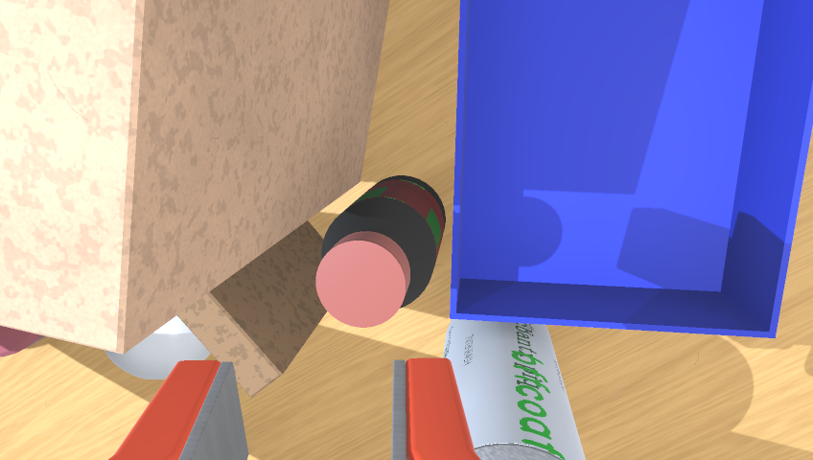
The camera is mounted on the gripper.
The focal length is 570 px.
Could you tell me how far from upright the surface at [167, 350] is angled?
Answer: 54°
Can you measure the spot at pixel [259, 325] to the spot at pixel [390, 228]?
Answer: 5.6 cm
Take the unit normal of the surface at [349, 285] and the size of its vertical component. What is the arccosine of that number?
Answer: 0°
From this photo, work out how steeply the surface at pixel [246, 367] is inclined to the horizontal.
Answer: 0°
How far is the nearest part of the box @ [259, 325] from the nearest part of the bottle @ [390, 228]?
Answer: 1.7 cm
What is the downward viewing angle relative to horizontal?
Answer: 75°
